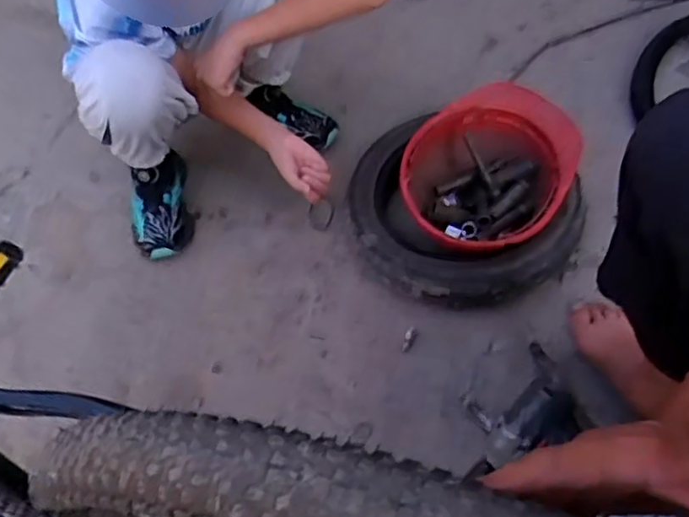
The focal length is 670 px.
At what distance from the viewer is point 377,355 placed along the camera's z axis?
97.0cm

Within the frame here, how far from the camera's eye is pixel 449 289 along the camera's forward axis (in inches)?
36.44

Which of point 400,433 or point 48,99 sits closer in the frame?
point 400,433

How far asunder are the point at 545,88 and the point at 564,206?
44.8 centimetres

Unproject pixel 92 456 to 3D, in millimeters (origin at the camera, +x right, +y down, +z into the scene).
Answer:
(-112, 88, 308)

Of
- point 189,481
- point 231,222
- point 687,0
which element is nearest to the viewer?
point 189,481

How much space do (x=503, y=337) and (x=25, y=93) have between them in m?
1.065

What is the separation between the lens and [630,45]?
1263mm

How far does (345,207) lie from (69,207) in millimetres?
497

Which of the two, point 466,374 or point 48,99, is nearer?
point 466,374

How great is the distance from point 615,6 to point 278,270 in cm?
87.4

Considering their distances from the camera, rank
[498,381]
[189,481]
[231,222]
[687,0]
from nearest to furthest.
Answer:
[189,481], [498,381], [231,222], [687,0]

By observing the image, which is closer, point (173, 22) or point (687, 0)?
point (173, 22)

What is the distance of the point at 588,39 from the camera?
4.162 feet

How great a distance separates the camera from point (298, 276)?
1.051 meters

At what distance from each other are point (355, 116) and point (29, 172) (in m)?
0.614

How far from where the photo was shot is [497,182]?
986 millimetres

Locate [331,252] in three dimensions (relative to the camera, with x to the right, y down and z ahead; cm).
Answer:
(-2.0, -0.9, 106.6)

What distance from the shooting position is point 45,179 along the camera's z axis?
1.271m

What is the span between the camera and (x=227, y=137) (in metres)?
1.145

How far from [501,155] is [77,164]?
0.779 metres

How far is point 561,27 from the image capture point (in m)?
1.261

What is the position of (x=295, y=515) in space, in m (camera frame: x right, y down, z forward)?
(-0.017, 0.093, 0.245)
